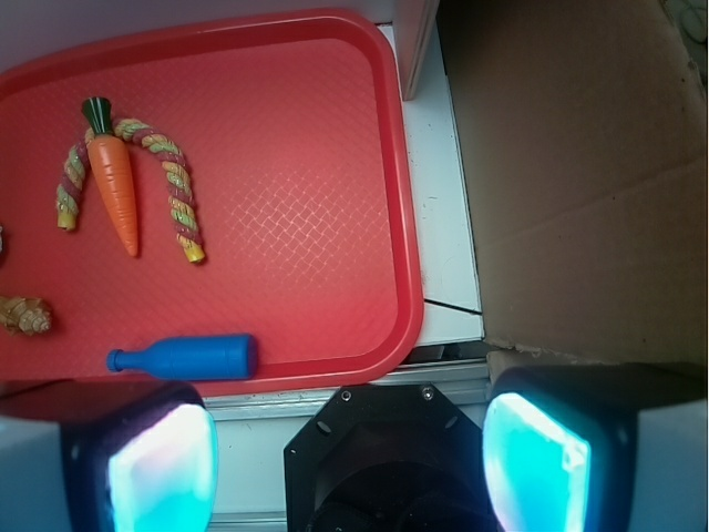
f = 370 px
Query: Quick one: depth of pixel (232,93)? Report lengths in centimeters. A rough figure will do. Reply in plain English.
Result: The camera's distance to pixel (232,93) comes out to 30 centimetres.
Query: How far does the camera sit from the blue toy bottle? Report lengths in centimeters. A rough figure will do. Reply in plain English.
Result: From where the picture was taken, the blue toy bottle is about 25 centimetres away.
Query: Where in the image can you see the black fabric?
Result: I don't see the black fabric anywhere in the frame.
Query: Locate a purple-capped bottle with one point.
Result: I don't see the purple-capped bottle anywhere in the frame.
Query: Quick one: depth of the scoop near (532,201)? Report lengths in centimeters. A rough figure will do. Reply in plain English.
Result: I can't spot any scoop.
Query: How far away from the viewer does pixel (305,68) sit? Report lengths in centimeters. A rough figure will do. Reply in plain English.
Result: From the viewpoint of this photo, pixel (305,68) is 30 centimetres away.
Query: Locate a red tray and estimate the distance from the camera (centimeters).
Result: (408,222), 28 centimetres
